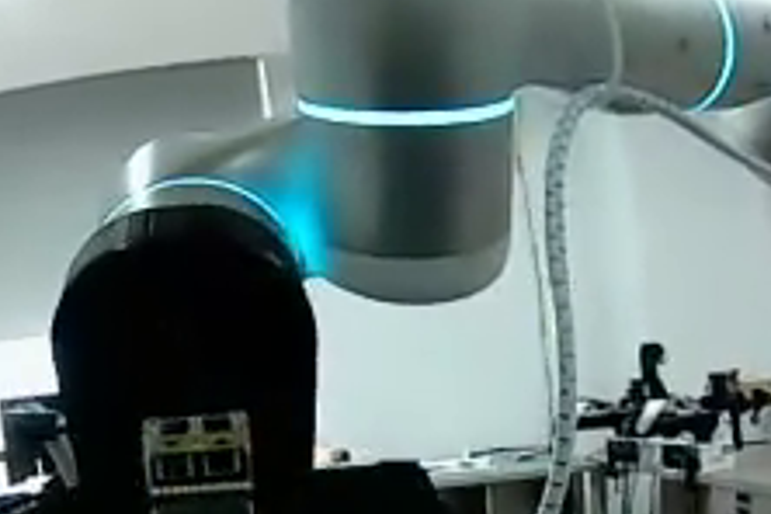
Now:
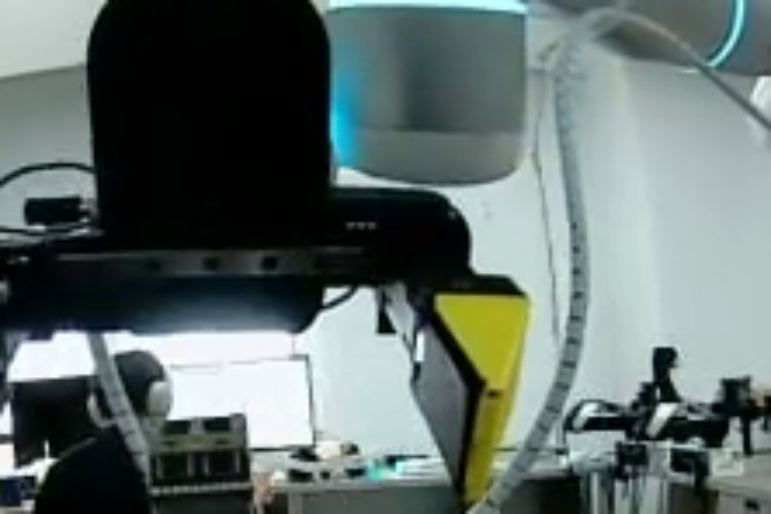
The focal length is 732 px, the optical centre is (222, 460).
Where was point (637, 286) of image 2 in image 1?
[620, 278]
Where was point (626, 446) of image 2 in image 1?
[616, 443]
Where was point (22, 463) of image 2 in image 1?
[16, 481]
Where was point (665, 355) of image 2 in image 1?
[652, 351]
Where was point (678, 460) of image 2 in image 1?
[669, 455]
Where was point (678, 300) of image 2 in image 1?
[661, 286]
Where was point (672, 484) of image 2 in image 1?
[663, 480]
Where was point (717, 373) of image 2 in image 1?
[704, 367]
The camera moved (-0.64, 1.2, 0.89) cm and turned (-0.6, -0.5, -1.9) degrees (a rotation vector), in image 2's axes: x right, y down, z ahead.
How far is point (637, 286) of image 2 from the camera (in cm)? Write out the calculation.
Match in image 1: (620, 278)
Lens distortion: too large to triangulate
Depth ≈ 266.0 cm
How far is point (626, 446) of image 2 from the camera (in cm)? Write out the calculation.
Match in image 1: (616, 443)
Lens distortion: too large to triangulate
Depth ≈ 216.5 cm
